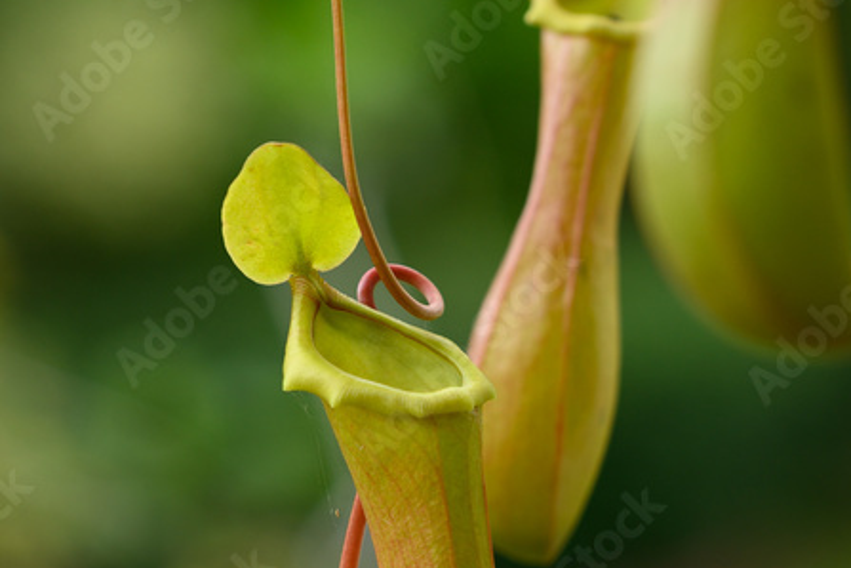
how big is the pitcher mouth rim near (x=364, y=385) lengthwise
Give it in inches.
1.2 inches

